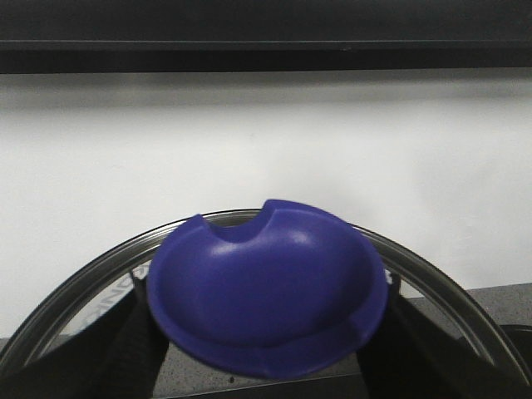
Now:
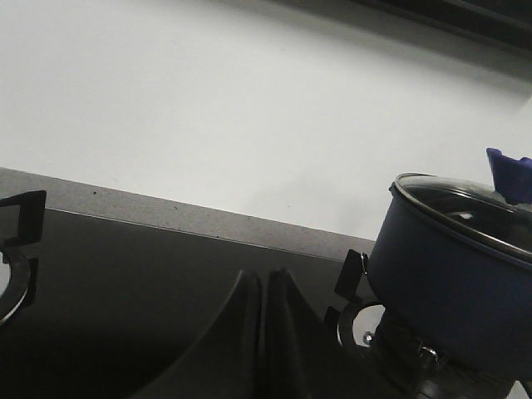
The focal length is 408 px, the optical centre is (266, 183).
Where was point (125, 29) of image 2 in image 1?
[56, 172]
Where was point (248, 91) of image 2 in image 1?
[228, 192]
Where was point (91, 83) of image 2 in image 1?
[40, 238]
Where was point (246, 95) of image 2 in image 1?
[226, 196]
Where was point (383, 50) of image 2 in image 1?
[384, 99]
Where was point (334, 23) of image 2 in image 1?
[313, 88]
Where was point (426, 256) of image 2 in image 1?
out of view
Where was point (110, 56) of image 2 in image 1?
[50, 205]
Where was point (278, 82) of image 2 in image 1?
[261, 173]
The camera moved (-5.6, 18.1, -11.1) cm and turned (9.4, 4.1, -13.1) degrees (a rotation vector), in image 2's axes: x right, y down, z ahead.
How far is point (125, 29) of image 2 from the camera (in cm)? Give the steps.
Match in image 1: (56, 172)
Lens distortion: small
Corrected for the turn = (56, 172) rotated by (-9.4, -4.1, 13.1) degrees = (19, 187)
Parallax in y = 187 − 29 = 158 px
Pixels from centre = 187 − 183 = 4 px
Depth = (focal length × move down − pixels from centre × move ahead) ÷ parallax = (408 × 18.1 − 4 × (-11.1)) ÷ 158 = (7384.8 − (-44.4)) ÷ 158 = 7429.2 ÷ 158 = 47.0 cm
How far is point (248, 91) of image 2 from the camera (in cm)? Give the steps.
Match in image 1: (228, 192)
Lens distortion: small
Corrected for the turn = (228, 192) rotated by (-9.4, -4.1, 13.1) degrees = (189, 247)
Parallax in y = 247 − 91 = 156 px
Pixels from centre = 247 − 183 = 64 px
Depth = (focal length × move down − pixels from centre × move ahead) ÷ parallax = (408 × 18.1 − 64 × (-11.1)) ÷ 156 = (7384.8 − (-710.4)) ÷ 156 = 8095.2 ÷ 156 = 51.9 cm
